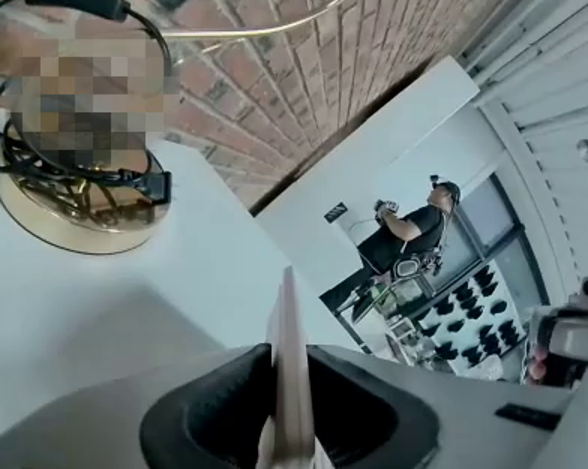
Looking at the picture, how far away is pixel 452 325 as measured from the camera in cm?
261.5

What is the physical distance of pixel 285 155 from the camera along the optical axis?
0.908 meters

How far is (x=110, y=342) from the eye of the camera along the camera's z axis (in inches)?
4.13

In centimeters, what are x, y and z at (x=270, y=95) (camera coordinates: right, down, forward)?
(-4.8, -30.3, 44.1)

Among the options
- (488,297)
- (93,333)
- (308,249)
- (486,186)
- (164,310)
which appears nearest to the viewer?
(93,333)

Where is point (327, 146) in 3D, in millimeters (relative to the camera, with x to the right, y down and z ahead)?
(198, -513, 1252)

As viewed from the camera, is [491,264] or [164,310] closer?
[164,310]

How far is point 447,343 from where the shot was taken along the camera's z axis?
104.52 inches

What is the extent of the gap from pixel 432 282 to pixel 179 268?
305.4 centimetres

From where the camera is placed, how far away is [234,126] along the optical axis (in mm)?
453

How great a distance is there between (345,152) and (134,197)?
113.5 cm

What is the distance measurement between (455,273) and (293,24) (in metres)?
3.167

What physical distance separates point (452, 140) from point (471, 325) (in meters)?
2.455

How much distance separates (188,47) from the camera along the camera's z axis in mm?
209

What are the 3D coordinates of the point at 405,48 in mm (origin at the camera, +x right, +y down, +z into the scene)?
(431, -704, 667)

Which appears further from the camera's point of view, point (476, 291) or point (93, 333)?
point (476, 291)

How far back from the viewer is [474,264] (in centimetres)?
242.2

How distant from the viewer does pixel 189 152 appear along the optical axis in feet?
1.229

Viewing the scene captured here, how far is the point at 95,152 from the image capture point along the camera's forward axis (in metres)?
0.122

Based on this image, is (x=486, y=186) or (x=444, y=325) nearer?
(x=486, y=186)

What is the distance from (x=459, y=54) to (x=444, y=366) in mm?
3770

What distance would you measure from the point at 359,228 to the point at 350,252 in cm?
106.4

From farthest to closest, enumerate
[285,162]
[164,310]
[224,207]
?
[285,162], [224,207], [164,310]
